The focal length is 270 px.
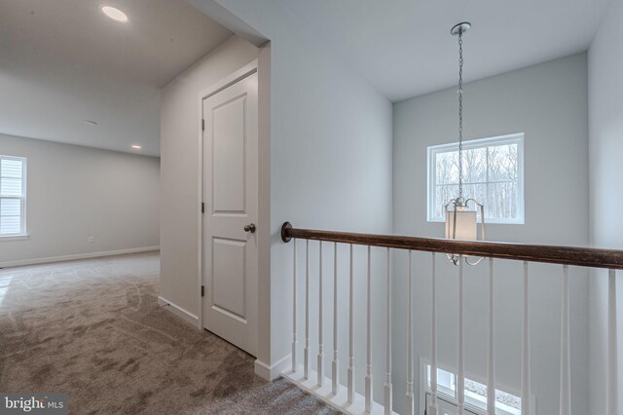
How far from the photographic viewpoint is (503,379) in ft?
9.25

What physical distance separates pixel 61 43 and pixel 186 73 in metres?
0.94

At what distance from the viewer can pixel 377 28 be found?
2111 millimetres

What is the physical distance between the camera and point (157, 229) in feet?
22.7

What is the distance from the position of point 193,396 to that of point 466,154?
342cm

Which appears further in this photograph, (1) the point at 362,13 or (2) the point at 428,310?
(2) the point at 428,310

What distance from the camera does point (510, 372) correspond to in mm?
2785

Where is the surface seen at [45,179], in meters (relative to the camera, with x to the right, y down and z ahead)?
(-5.14, -0.54, 5.23)

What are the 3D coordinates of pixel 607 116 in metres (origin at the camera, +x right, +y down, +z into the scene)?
(2.14, -0.66, 1.96)

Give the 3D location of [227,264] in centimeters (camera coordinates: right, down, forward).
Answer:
(-68, 46, 218)

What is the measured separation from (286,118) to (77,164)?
602 centimetres

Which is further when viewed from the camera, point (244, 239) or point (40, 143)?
point (40, 143)

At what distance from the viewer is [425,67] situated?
2.71 m

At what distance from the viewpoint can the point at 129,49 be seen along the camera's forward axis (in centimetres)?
234

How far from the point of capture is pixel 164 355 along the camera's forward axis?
6.44 feet

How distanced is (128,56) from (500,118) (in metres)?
3.70

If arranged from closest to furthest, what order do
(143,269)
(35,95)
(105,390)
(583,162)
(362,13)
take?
(105,390)
(362,13)
(583,162)
(35,95)
(143,269)

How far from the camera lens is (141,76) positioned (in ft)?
9.12

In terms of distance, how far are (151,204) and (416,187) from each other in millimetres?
6319

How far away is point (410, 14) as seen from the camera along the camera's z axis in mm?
1957

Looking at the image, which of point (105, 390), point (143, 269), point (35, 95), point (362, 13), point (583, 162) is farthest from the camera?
point (143, 269)

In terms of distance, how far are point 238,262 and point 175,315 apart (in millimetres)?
1184

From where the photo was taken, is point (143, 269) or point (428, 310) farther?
point (143, 269)
